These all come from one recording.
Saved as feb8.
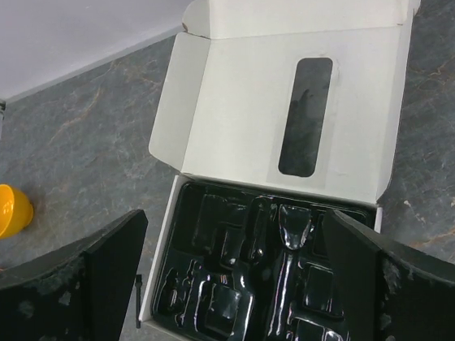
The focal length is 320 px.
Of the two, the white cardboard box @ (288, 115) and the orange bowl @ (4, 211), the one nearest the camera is the white cardboard box.
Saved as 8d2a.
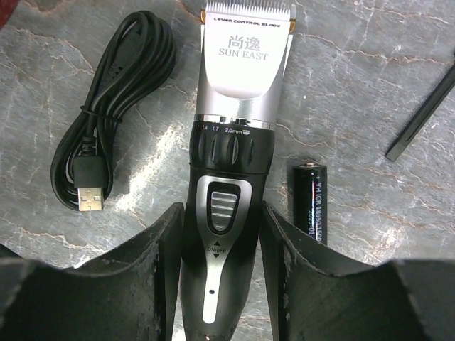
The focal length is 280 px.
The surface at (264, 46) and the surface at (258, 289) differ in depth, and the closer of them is the surface at (264, 46).
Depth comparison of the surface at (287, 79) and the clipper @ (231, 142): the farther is the surface at (287, 79).
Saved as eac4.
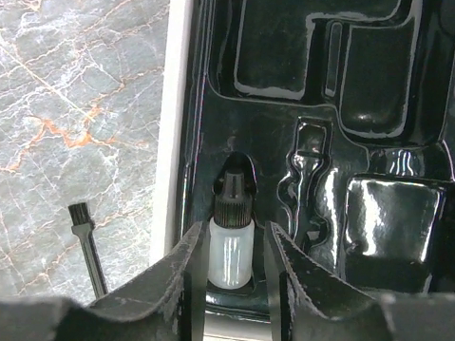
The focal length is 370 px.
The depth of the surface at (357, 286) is 16 cm.
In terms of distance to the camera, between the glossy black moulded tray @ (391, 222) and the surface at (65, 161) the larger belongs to the surface at (65, 161).
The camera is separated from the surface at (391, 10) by 18 cm.
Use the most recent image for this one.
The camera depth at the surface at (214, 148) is 16 cm.
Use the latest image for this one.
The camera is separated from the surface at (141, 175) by 22 cm.
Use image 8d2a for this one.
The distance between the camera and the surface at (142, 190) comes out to 16 cm.
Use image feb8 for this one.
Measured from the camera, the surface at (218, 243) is 43 cm away.
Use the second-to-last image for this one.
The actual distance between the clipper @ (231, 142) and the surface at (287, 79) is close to 6 cm.
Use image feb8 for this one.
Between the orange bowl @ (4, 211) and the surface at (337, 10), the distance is 72 cm.
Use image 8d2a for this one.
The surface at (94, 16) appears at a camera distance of 15 cm.
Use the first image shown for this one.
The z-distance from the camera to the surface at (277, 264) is 37 cm.
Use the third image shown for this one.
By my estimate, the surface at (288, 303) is 8 cm from the camera.
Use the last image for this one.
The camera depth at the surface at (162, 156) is 16 cm.
